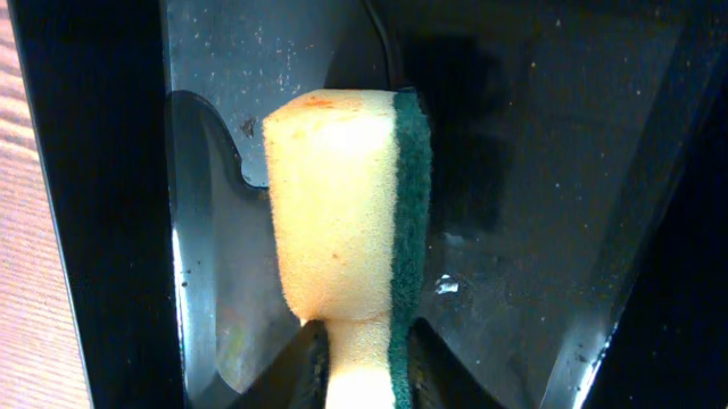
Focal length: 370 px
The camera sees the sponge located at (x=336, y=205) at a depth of 0.084m.
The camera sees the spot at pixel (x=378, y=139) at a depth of 0.079m.
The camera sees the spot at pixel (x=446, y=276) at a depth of 0.137m.
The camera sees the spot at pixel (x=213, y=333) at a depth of 0.162m.
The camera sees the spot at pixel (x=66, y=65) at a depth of 0.095m.
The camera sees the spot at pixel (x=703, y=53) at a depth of 0.103m.
